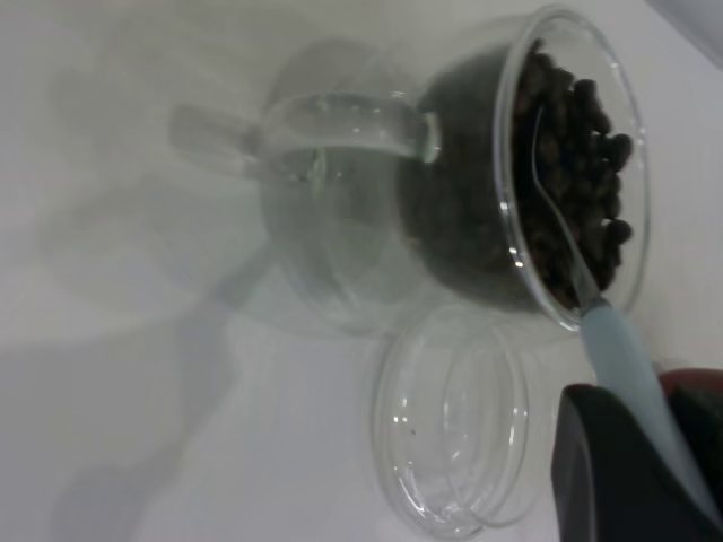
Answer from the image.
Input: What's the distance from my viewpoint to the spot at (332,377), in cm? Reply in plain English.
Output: Seen from the camera, the spot at (332,377) lies at a depth of 22.7 cm.
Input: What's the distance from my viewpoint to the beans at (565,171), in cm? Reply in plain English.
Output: Seen from the camera, the beans at (565,171) lies at a depth of 19.3 cm.
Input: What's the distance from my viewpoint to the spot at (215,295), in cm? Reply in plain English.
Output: Seen from the camera, the spot at (215,295) lies at a depth of 19.5 cm.
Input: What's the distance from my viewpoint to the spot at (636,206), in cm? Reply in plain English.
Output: Seen from the camera, the spot at (636,206) lies at a depth of 41.2 cm.
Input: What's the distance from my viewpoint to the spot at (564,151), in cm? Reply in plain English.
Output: Seen from the camera, the spot at (564,151) lies at a depth of 19.4 cm.
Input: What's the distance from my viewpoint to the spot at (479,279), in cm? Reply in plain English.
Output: Seen from the camera, the spot at (479,279) lies at a depth of 19.4 cm.
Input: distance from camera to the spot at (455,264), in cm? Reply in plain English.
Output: The spot at (455,264) appears at a camera distance of 19.7 cm.
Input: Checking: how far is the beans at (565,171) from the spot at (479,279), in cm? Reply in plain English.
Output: Taking depth into account, the beans at (565,171) and the spot at (479,279) are 3.8 cm apart.
